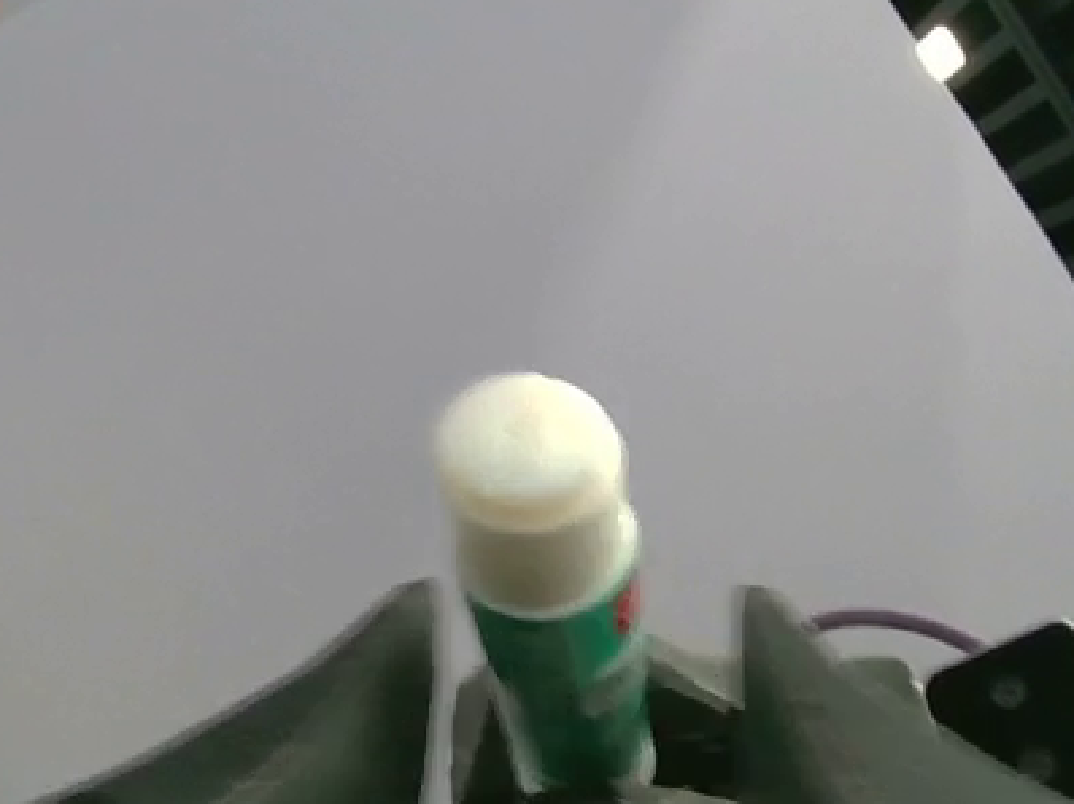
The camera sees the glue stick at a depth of 0.100 m.
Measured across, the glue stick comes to 0.018 m.
